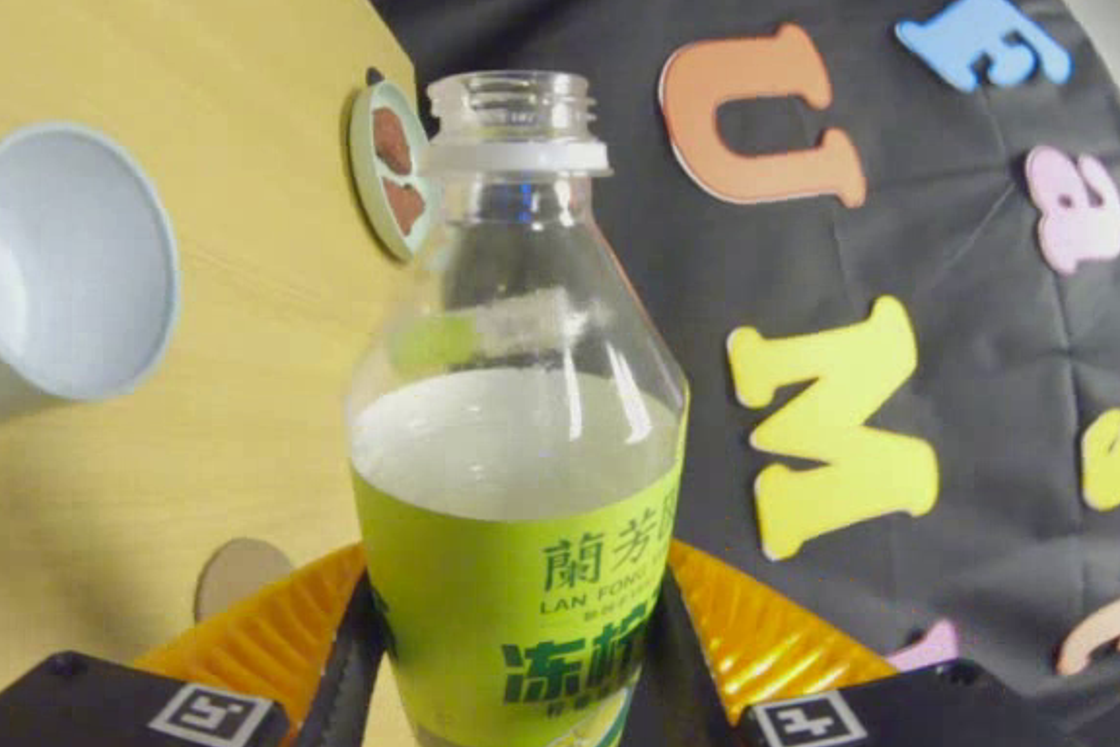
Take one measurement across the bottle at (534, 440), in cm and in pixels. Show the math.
True size ≈ 5.7 cm
Edges: (349, 440), (681, 440)
Apparent size = 681 - 349 = 332 px
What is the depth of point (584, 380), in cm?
9.8
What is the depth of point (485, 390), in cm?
9.6
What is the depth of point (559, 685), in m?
0.101
